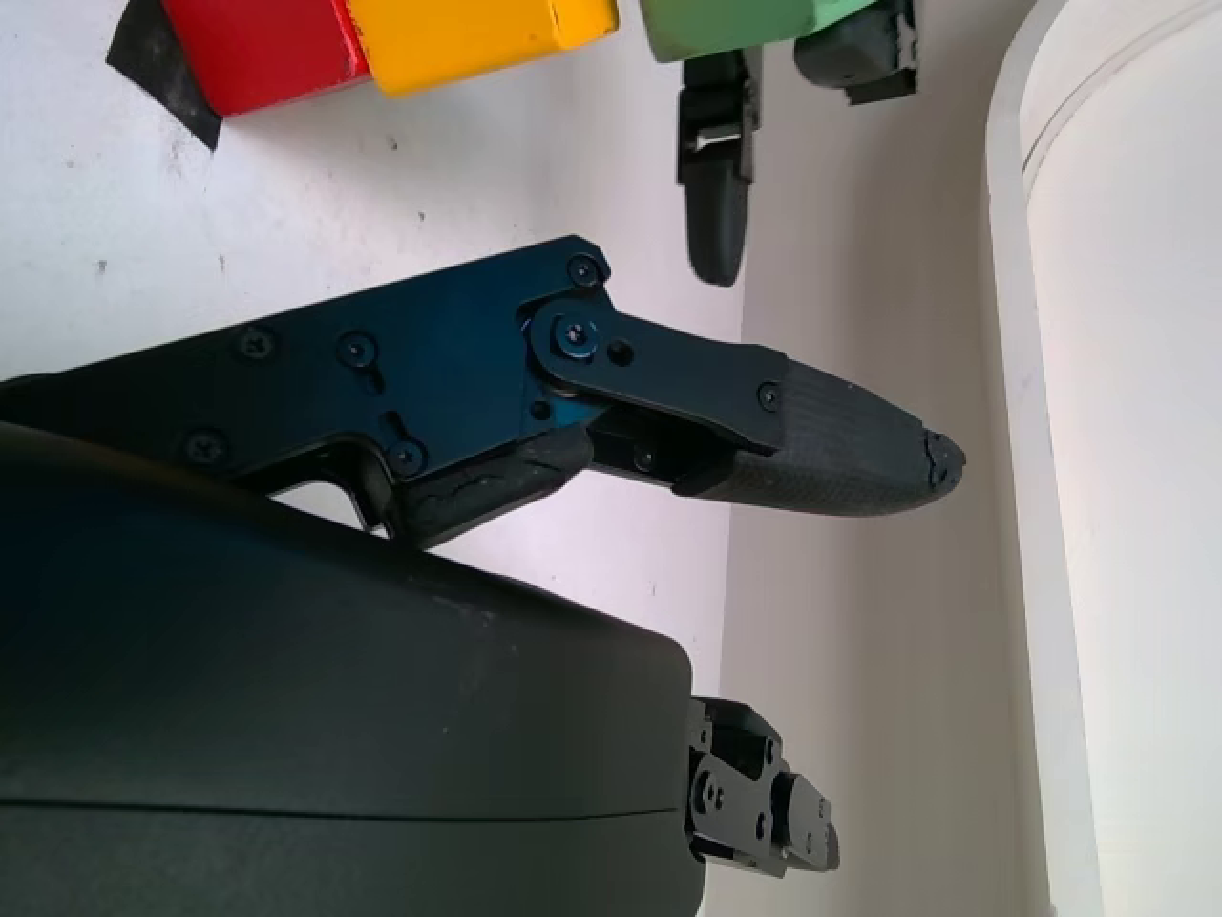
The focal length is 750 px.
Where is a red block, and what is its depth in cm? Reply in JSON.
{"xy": [256, 52], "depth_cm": 17.9}
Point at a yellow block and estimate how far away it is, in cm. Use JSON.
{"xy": [422, 42], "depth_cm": 17.2}
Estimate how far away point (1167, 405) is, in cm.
76.7
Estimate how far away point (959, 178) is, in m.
0.96
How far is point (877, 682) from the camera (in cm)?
72.7
